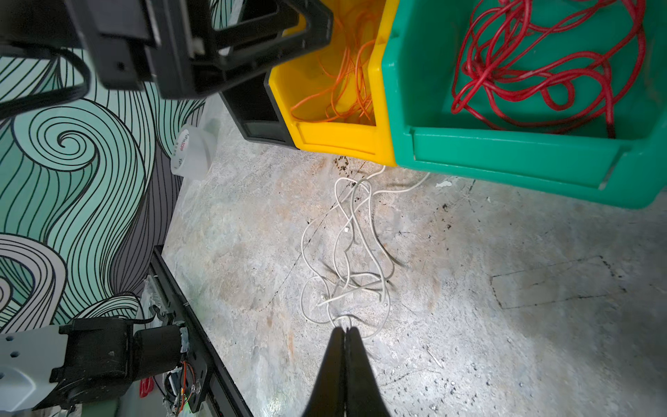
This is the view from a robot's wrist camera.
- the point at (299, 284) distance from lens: 25.5cm.
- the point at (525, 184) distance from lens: 12.5cm.
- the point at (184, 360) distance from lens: 35.7cm.
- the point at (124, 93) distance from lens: 49.0cm.
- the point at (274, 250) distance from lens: 29.2cm.
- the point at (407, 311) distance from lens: 17.9cm.
